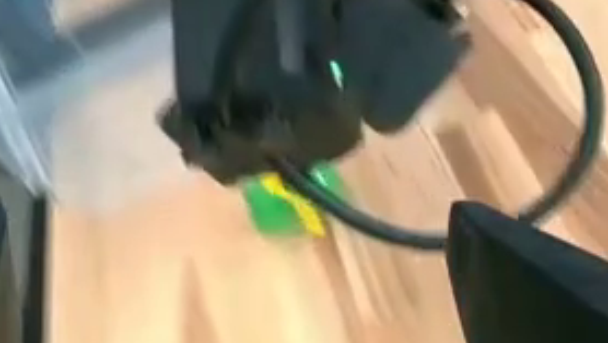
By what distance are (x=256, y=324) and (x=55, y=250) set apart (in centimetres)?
20.1

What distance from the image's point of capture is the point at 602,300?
7.6cm

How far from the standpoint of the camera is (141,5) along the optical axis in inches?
24.56

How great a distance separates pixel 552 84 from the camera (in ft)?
1.594

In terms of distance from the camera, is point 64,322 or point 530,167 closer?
point 530,167

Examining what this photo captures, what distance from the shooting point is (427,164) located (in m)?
0.487

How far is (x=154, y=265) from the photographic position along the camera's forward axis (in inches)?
20.60

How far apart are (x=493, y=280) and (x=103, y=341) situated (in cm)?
45.1

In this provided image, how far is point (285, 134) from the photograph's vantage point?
0.237m

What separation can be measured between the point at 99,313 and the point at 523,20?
0.376 meters

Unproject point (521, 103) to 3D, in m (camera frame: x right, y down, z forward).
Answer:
(0.145, -0.046, 0.486)

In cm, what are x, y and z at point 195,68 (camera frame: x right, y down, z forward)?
(-3.5, -3.3, 22.2)

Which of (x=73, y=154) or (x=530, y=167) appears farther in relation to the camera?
(x=73, y=154)

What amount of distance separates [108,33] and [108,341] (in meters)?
0.284

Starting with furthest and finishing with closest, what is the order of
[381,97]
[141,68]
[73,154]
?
1. [73,154]
2. [141,68]
3. [381,97]

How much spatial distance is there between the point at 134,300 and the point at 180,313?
0.042 metres

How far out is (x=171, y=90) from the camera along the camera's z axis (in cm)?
48.7

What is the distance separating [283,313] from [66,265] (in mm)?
196

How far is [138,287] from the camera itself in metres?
0.517

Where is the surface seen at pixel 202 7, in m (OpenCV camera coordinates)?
(-0.033, -0.053, 0.223)

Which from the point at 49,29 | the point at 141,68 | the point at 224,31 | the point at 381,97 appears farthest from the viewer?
the point at 49,29

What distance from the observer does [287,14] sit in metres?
0.221

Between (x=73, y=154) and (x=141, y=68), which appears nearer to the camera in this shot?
(x=141, y=68)
